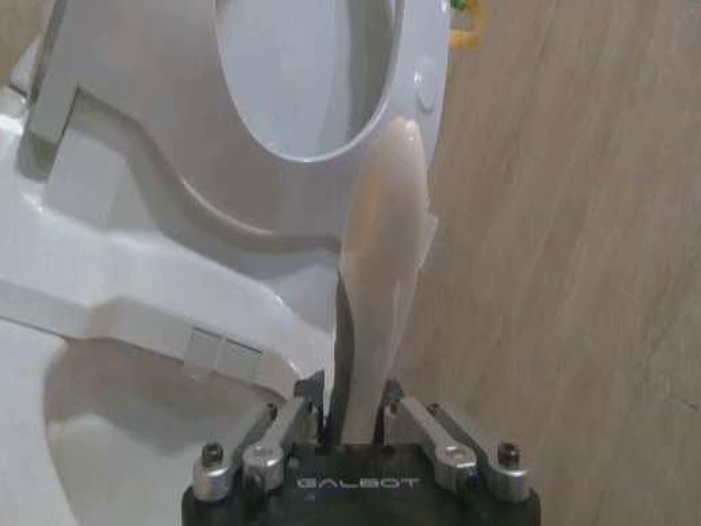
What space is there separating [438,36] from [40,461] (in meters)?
0.50

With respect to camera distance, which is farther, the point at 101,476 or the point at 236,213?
the point at 236,213

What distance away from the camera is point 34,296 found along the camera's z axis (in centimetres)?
32.6

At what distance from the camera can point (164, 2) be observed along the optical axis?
1.173 feet

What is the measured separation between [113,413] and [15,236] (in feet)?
0.48

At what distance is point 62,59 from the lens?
1.119 feet

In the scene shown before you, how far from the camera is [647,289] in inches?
24.47

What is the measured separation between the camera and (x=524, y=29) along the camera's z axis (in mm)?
888

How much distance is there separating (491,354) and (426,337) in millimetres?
144

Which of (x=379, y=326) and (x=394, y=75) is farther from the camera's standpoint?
(x=394, y=75)

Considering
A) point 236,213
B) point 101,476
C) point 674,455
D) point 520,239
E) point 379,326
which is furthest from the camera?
point 520,239

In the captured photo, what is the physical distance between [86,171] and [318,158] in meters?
0.22

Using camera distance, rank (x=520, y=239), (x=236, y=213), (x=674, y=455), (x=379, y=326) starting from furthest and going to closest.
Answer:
(x=520, y=239) > (x=674, y=455) > (x=236, y=213) > (x=379, y=326)

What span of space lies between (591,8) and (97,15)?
789mm

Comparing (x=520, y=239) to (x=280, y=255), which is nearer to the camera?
(x=280, y=255)

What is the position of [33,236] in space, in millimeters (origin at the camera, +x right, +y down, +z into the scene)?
(-256, -16, 346)

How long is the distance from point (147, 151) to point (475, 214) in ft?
2.06

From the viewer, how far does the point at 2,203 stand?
1.116 ft

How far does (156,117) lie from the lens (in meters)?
0.39

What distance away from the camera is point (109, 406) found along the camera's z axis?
15.92 inches

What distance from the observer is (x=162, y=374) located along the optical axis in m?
0.42

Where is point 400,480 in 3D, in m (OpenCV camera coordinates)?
(0.014, 0.045, 0.125)

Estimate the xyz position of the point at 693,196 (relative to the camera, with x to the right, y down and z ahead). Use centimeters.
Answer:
(45.6, -6.6, 60.8)
